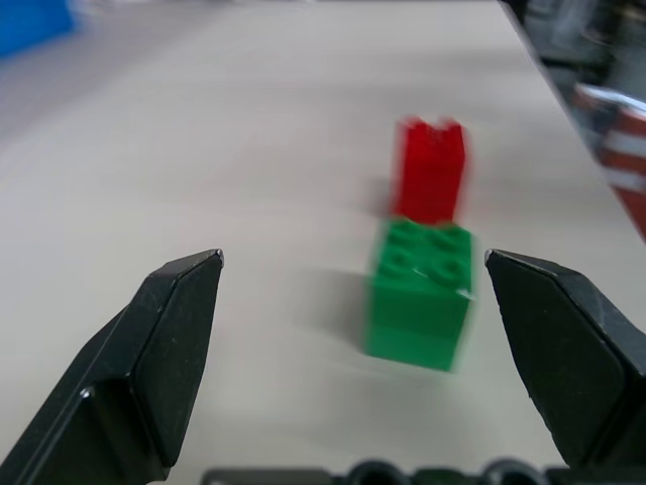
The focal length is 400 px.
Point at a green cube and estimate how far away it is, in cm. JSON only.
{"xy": [420, 283], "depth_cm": 11.4}
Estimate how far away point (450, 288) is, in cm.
11.2
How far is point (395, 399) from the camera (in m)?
0.124
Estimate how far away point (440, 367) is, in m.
0.129
